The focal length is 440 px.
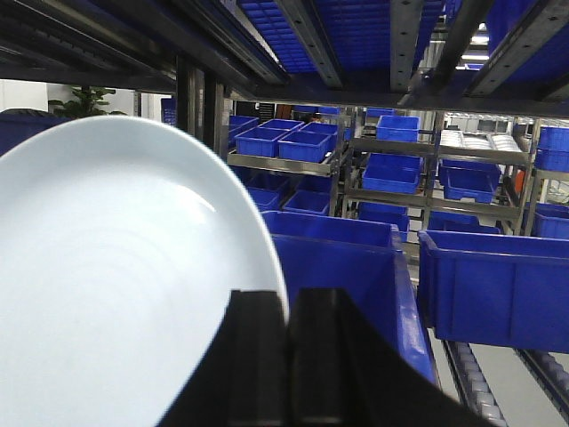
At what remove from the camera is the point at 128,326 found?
18.1 centimetres

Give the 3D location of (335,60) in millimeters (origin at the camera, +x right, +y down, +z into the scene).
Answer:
(96, -259, 826)

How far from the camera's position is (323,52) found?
732 mm

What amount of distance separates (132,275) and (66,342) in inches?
1.49

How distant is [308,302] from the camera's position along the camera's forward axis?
0.109 m

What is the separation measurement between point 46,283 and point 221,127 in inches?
30.93

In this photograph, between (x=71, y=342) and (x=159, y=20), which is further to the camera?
(x=159, y=20)

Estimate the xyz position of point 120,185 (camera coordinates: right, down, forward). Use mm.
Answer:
(-72, -6, 194)

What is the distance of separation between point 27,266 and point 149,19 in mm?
478

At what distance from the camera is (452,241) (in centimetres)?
103.4

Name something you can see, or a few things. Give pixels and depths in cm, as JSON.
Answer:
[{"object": "blue bin", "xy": [347, 257], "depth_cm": 67.9}]

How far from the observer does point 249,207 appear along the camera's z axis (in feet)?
0.537

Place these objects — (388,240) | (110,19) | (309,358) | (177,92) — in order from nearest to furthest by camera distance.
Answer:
(309,358), (110,19), (177,92), (388,240)

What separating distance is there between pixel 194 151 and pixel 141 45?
2.388 feet

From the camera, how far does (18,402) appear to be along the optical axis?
0.176 m

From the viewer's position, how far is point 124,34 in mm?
764

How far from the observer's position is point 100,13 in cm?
68.4

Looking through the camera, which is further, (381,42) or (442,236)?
(442,236)
